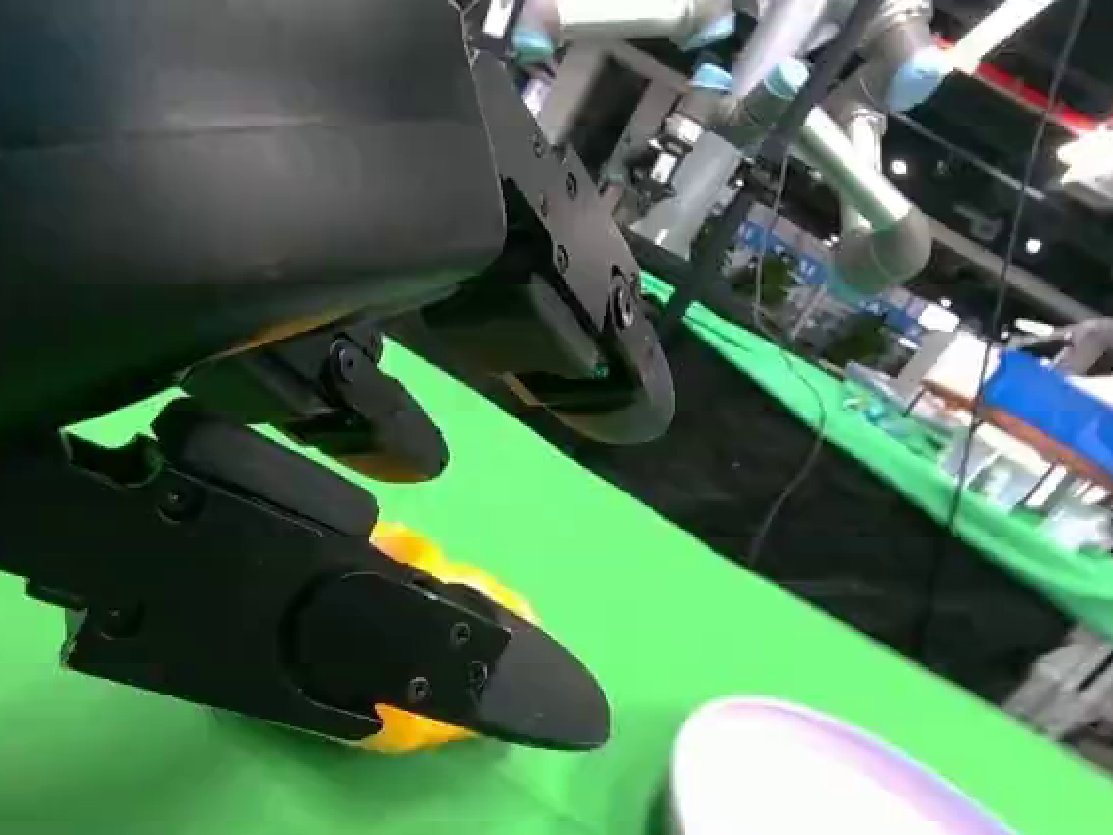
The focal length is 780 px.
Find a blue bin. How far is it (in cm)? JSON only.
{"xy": [1027, 389], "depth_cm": 99.7}
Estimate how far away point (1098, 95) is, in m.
4.910
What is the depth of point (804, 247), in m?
5.000
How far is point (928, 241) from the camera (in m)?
1.474
